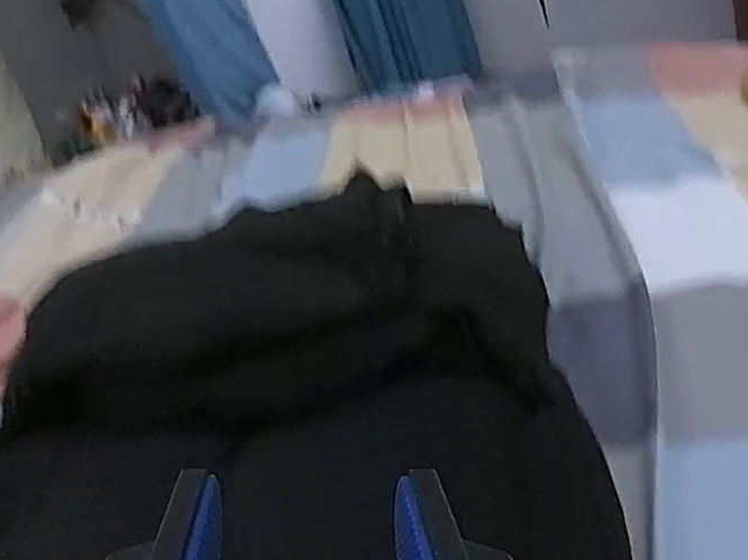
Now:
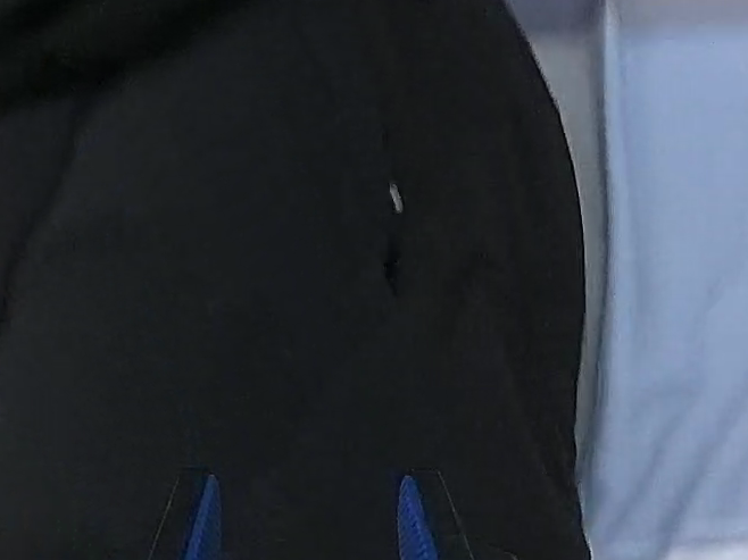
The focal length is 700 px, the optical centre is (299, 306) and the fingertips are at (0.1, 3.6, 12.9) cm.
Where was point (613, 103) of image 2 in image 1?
[658, 504]
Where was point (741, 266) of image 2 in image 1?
out of view
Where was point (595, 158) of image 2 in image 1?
[645, 546]
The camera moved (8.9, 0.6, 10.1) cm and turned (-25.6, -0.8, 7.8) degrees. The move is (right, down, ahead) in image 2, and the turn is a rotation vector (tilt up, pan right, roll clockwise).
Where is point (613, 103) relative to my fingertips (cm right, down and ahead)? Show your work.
Same point in image 1: (658, 504)
Lens distortion: too large to triangulate
Depth ≈ 27.5 cm
Right of the camera ≈ 13.8 cm
Down from the camera ≈ -8.9 cm
Offset = (right, down, depth) - fingertips = (13.8, -8.9, 27.5) - (0.1, 3.6, 12.9) = (13.7, -12.5, 14.6) cm
Would closing now pinch that exact spot? no
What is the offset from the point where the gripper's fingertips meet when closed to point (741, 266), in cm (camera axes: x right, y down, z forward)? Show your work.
Same point in image 1: out of view, so can't triangulate
Depth ≈ 23.8 cm
Right of the camera ≈ 17.6 cm
Down from the camera ≈ -1.6 cm
Offset = (right, down, depth) - fingertips = (17.6, -1.6, 23.8) - (0.1, 3.6, 12.9) = (17.5, -5.2, 10.9) cm
Would closing now pinch that exact spot? no
